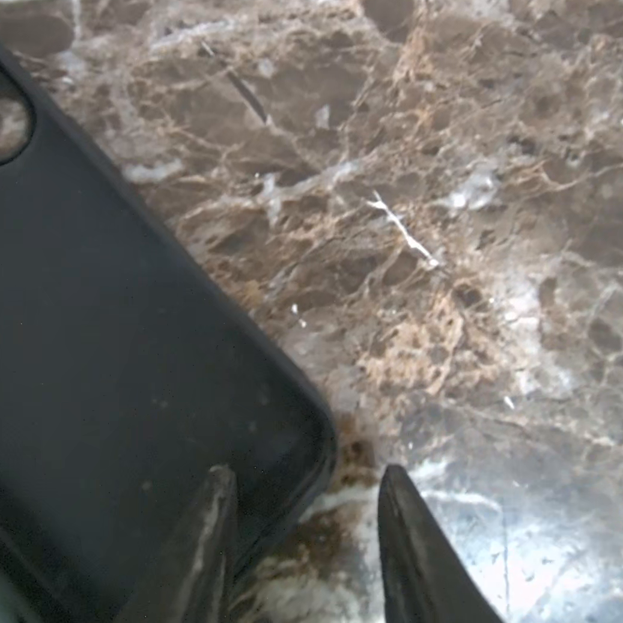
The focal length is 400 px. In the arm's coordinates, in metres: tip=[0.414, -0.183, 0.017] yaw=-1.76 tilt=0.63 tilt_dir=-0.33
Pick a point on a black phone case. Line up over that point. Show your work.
Black phone case: pixel (53, 371)
Where the gripper would land: (299, 486)
Error right in the picture ≈ -0.059 m
Error up in the picture ≈ 0.027 m
Picture right, in the arm's axes = (cos(yaw), sin(yaw)) = (cos(-1.76), sin(-1.76)) = (-0.188, -0.982)
Picture up, in the arm's axes = (-sin(yaw), cos(yaw)) = (0.982, -0.188)
Move = error right × picture right + error up × picture up = -0.059 × (-0.188, -0.982) + 0.027 × (0.982, -0.188) = (0.038, 0.053) m
New position = tip + move = (0.414, -0.183) + (0.038, 0.053) = (0.452, -0.130) m
Length of the move = √(0.038² + 0.053²) = 0.065 m
Lined up before the move (within 0.02 m)? 0.065 ≥ 0.02, so no
